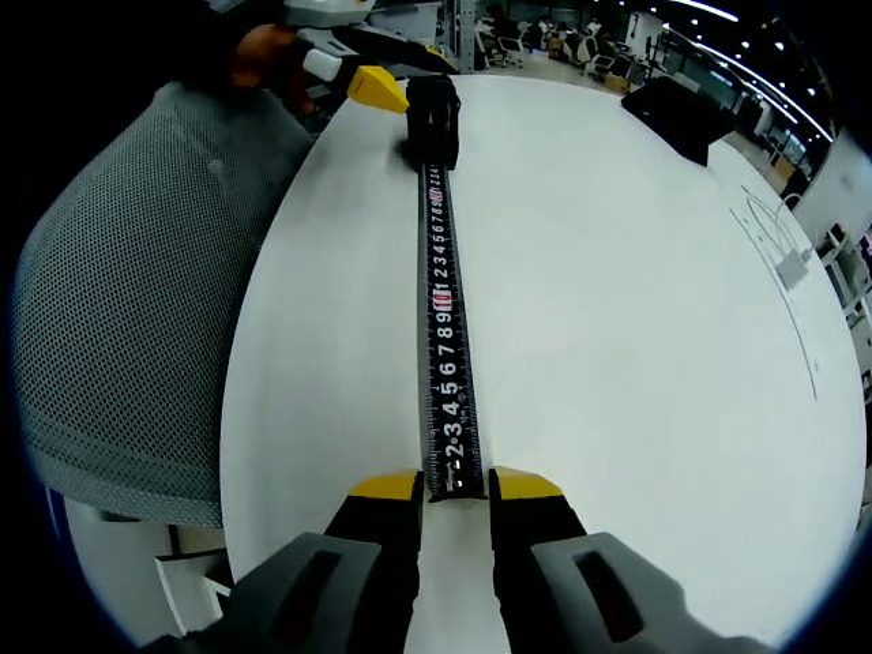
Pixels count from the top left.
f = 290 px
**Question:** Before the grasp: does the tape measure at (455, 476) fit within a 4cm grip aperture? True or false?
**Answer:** True.

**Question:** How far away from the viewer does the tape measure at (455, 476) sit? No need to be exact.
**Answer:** 11cm.

